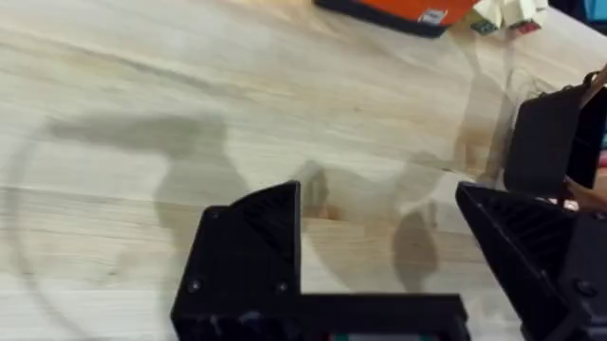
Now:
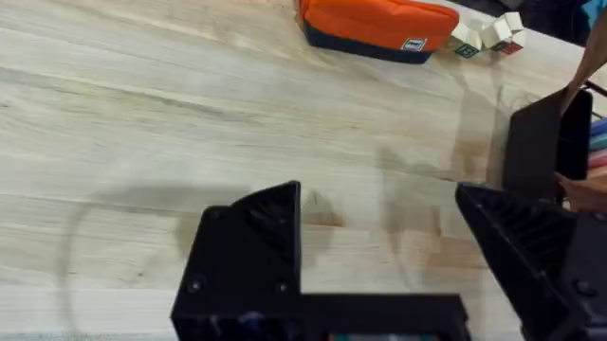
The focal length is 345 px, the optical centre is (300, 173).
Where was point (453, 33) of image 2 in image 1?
[475, 6]
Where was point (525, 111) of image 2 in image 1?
[538, 101]
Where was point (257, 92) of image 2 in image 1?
[250, 61]
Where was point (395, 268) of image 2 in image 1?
[388, 263]
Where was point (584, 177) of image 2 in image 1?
[591, 180]
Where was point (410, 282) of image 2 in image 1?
[401, 277]
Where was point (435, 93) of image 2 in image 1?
[445, 73]
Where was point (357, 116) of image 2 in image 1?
[360, 95]
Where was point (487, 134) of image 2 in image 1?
[492, 121]
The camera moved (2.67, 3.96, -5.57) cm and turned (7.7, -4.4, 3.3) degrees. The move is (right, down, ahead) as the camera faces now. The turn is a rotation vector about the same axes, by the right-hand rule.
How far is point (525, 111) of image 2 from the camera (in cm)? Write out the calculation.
In image 1: (538, 101)
Lens distortion: small
Corrected for the turn = (538, 101) rotated by (-7.7, 4.4, -3.3) degrees = (570, 131)
Disparity in x = 570 - 525 = 45 px
Pixels from centre = 570 - 300 = 270 px
Depth = (focal length × move right - pixels from centre × move ahead) / disparity = (345 × 2.67 - 270 × (-5.57)) / 45 = (921.15 - (-1503.9)) / 45 = 2425.05 / 45 = 53.9 cm
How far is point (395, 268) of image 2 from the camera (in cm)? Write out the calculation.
In image 1: (388, 263)
Lens distortion: small
Corrected for the turn = (388, 263) rotated by (-7.7, 4.4, -3.3) degrees = (428, 311)
Disparity in y = 311 - 268 = 43 px
Pixels from centre = 311 - 173 = 138 px
Depth = (focal length × move down - pixels from centre × move ahead) / disparity = (345 × 3.96 - 138 × (-5.57)) / 43 = (1366.2 - (-768.66)) / 43 = 2134.86 / 43 = 49.6 cm
